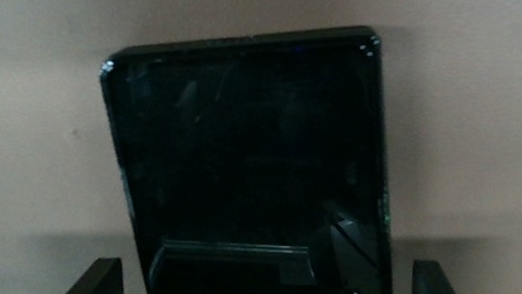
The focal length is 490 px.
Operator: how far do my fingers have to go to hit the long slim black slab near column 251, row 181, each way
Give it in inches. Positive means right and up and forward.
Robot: (-0.1, 1.6, -1.3)
